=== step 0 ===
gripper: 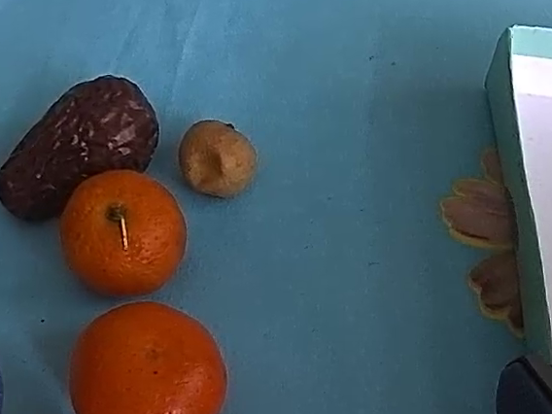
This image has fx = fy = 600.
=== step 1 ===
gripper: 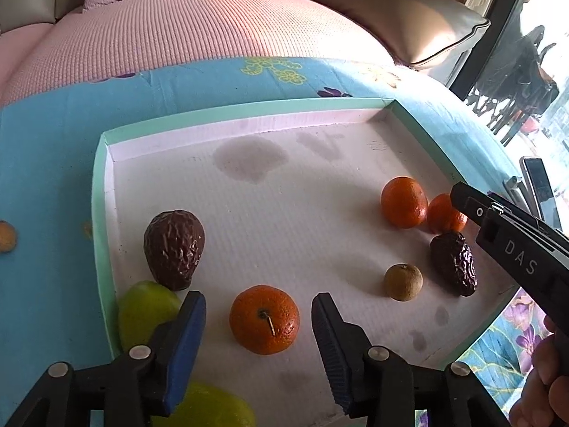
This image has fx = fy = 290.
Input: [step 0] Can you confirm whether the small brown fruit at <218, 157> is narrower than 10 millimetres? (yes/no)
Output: no
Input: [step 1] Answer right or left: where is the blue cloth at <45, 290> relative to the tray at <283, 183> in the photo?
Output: left
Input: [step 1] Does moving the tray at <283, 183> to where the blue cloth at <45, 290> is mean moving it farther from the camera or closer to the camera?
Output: closer
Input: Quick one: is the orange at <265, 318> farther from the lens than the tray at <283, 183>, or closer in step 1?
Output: closer
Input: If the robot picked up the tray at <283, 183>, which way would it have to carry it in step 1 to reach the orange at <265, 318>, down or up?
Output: down
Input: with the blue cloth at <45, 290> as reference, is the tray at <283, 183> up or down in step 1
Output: up
